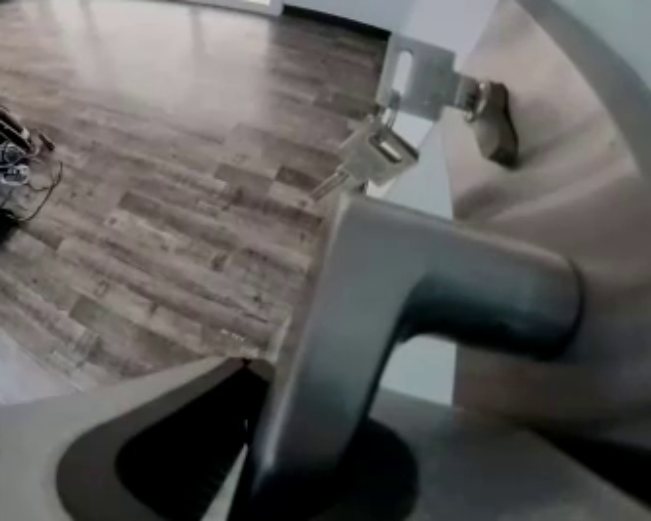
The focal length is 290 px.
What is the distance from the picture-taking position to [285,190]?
127.8 centimetres

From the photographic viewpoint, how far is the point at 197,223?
3.667 feet

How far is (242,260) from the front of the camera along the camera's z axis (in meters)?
1.116

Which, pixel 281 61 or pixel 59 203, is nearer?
pixel 59 203

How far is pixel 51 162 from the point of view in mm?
1002

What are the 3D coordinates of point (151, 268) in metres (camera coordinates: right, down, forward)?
(-0.657, 0.048, 1.000)

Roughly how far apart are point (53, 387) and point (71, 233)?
628mm

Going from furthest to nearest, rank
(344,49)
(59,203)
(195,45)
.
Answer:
(344,49), (195,45), (59,203)

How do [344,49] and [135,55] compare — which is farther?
[344,49]

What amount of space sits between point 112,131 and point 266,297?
117.5 cm

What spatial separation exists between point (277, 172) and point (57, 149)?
118.0 cm

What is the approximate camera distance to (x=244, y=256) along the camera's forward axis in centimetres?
112.3

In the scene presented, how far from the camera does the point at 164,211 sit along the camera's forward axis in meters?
1.093

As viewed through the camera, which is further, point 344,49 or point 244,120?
point 344,49

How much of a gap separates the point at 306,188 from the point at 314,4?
68.71 inches

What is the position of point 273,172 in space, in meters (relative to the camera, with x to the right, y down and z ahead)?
(-0.229, -0.402, 1.301)

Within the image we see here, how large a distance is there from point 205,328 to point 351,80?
5.511 ft

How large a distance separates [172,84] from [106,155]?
2.057 feet

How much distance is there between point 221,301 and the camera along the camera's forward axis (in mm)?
1039

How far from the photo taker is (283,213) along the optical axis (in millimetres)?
1235

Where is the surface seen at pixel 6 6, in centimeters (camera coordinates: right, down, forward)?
(-354.3, -288.9, 132.3)

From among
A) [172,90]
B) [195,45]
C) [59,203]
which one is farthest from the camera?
[195,45]

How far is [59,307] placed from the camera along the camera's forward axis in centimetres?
83.5
